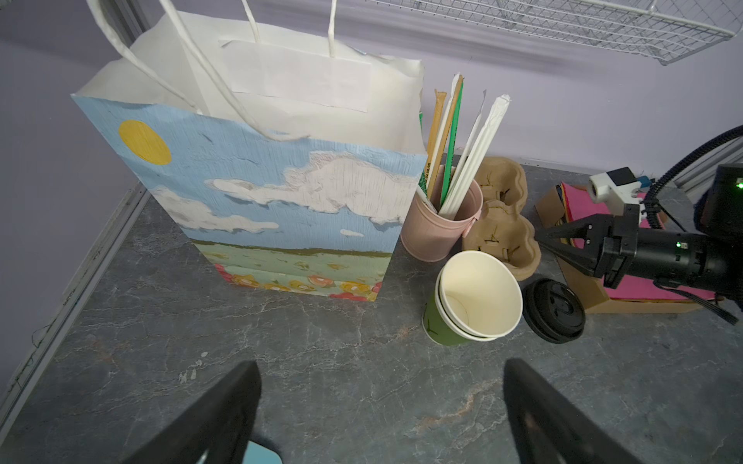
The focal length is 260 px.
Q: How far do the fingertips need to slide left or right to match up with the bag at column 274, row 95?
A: I'd say 0.097 m to the left.
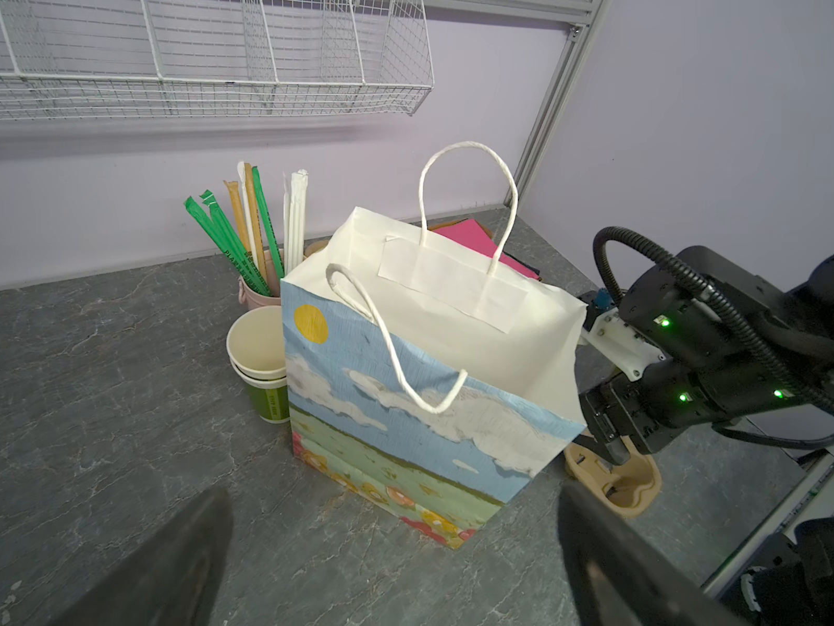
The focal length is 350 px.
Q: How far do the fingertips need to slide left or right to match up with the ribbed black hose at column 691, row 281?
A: I'd say 0.208 m to the right.
